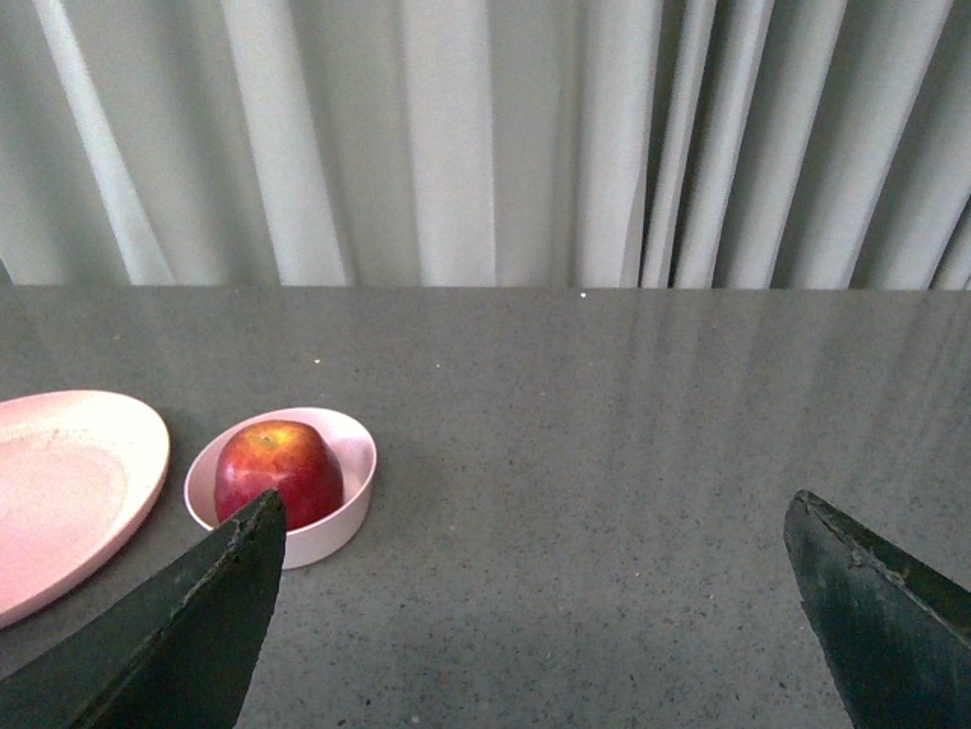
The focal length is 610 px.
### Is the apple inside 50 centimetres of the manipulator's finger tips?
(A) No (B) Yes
B

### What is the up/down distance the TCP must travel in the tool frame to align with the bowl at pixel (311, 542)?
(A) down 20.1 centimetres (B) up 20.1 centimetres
A

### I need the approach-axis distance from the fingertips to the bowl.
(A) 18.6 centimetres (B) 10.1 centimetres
A

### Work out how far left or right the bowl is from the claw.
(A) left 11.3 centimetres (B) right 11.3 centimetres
A

